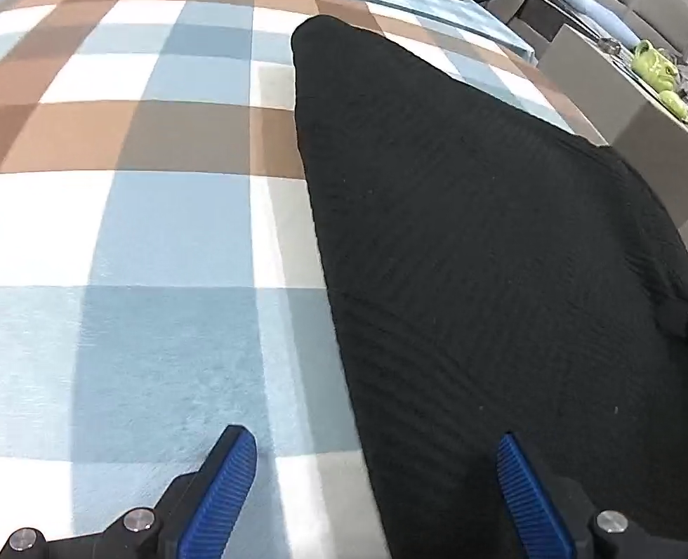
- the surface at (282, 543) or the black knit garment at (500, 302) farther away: the black knit garment at (500, 302)
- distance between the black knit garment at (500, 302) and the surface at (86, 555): 6.9 inches
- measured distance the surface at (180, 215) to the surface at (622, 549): 8.4 inches
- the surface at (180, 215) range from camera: 8.0 inches
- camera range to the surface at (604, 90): 32.1 inches
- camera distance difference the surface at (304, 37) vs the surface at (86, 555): 8.4 inches
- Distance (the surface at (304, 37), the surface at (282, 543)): 11.8 inches
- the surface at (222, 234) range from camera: 8.0 inches
